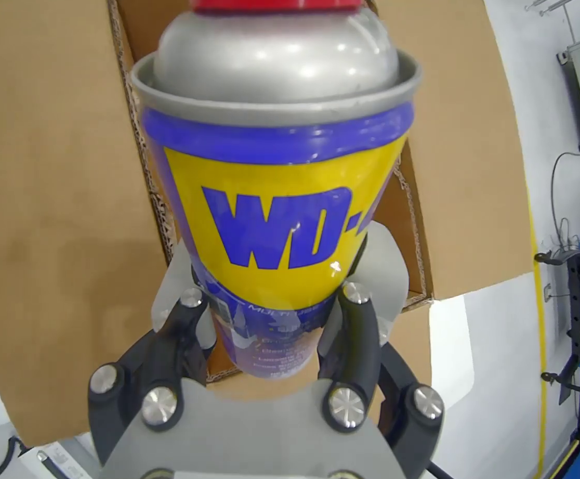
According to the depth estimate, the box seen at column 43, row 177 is 130 millimetres from the camera.
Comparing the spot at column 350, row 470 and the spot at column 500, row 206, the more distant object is the spot at column 500, row 206.
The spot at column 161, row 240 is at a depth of 162 millimetres.
